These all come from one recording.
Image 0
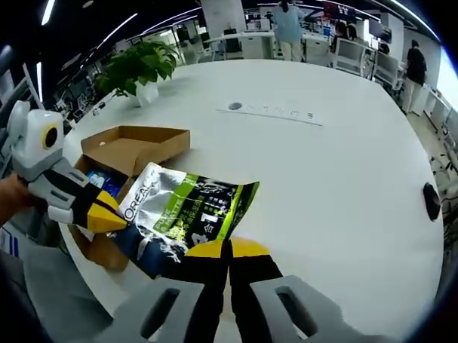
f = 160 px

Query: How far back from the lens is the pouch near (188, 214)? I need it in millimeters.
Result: 148 mm
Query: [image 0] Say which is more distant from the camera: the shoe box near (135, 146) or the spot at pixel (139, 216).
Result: The shoe box near (135, 146)
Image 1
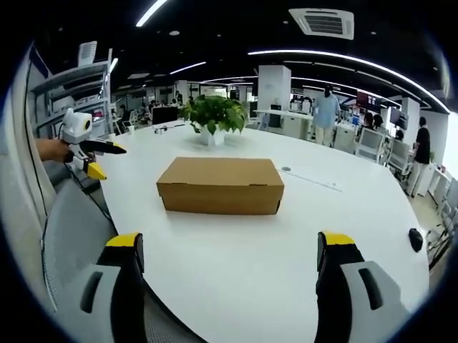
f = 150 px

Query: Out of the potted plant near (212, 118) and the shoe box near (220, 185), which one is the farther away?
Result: The potted plant
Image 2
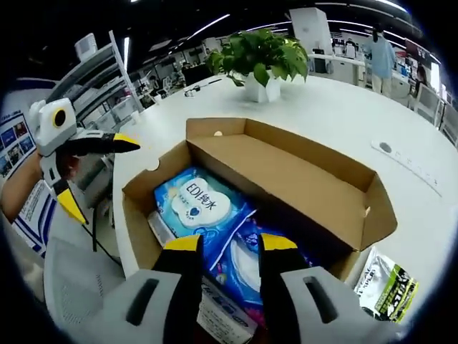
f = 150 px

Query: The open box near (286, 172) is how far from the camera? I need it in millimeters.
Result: 189 mm
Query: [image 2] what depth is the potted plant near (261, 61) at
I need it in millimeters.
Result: 378 mm
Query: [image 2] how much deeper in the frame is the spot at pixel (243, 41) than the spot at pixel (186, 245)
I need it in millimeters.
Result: 240 mm
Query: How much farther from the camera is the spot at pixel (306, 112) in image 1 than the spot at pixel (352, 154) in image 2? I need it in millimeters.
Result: 4462 mm
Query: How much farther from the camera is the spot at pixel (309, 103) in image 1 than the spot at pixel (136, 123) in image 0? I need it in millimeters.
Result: 4065 mm
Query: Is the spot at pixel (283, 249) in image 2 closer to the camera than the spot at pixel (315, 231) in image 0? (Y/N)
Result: Y
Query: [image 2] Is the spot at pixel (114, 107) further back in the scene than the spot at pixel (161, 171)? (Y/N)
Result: Y
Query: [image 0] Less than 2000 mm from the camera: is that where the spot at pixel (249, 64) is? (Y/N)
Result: Y
